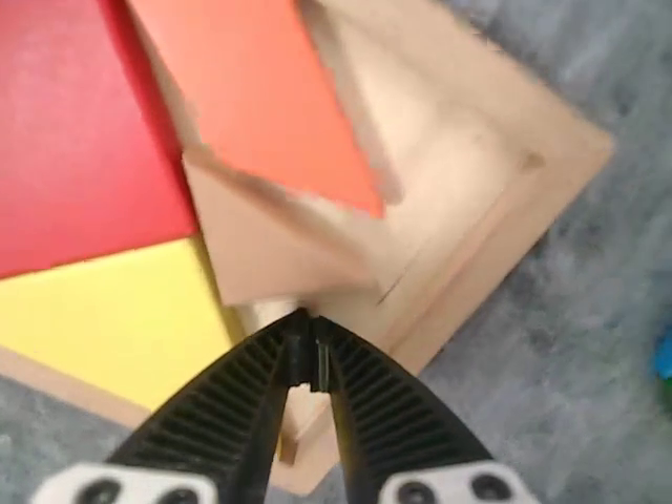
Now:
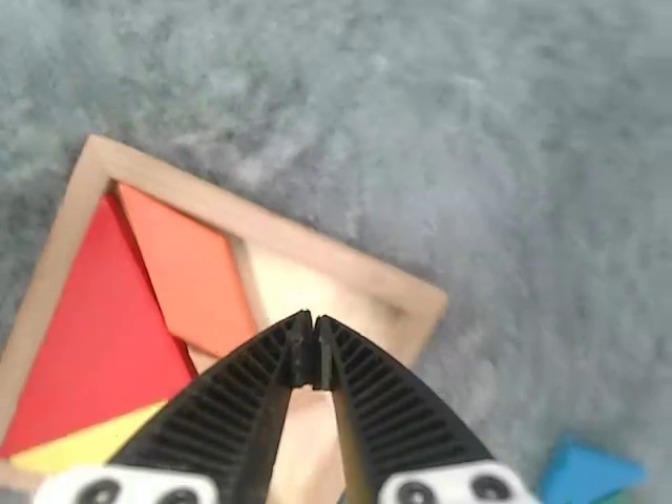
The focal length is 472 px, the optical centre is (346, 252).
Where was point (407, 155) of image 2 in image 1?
out of view
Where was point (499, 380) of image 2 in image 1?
[627, 137]
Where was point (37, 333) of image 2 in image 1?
out of view
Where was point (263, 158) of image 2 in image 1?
out of view
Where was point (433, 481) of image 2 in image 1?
on the gripper
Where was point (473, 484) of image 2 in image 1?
on the gripper
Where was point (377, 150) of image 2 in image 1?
out of view
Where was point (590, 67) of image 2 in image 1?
out of view
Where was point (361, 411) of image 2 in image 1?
on the gripper
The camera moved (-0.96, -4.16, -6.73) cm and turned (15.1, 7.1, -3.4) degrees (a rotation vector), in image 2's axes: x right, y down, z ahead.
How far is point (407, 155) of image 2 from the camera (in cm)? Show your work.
In image 1: out of view, so can't triangulate
Estimated depth ≈ 15.9 cm
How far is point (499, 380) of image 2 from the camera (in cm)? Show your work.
In image 1: (627, 137)
Lens distortion: small
Corrected for the turn = (627, 137) rotated by (-15.1, -7.1, 3.4) degrees = (550, 280)
Parallax in y = 280 − 380 = -100 px
Pixels from centre = 280 − 252 = 28 px
Depth = (focal length × move down − pixels from centre × move ahead) / parallax = (472 × (-4.16) − 28 × (-6.73)) / (-100) = (-1963.52 − (-188.44)) / (-100) = -1775.08 / (-100) = 17.8 cm
